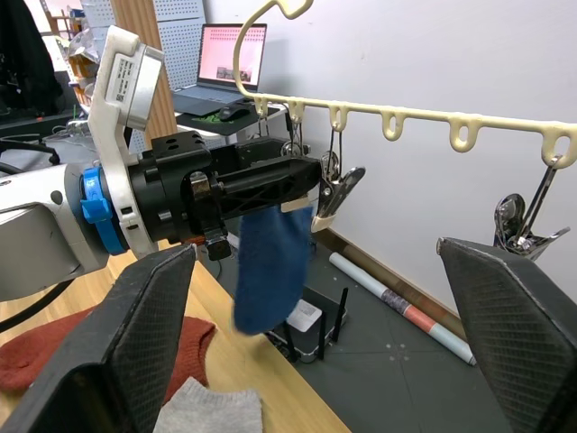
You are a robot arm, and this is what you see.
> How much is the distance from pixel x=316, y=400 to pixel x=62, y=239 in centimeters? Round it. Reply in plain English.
24 centimeters
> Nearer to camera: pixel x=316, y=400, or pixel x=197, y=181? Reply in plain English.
I'd say pixel x=197, y=181.
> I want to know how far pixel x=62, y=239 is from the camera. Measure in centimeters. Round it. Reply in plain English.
Looks like 17 centimeters.
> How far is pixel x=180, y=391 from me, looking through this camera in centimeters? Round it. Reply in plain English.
It's 30 centimeters away.
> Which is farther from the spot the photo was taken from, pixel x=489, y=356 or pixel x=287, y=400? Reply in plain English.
Farther: pixel x=287, y=400
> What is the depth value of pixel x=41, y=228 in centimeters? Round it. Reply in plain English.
Roughly 16 centimeters from the viewpoint.
